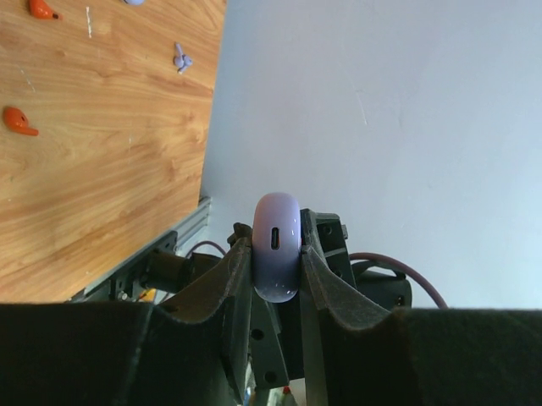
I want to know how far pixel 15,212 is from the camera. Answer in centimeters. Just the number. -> 27.8
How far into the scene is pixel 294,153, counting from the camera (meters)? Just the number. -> 0.782
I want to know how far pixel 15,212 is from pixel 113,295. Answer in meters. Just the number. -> 0.221
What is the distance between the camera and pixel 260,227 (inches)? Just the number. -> 5.2
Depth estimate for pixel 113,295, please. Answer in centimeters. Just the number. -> 46.3
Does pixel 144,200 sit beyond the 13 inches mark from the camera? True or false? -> true
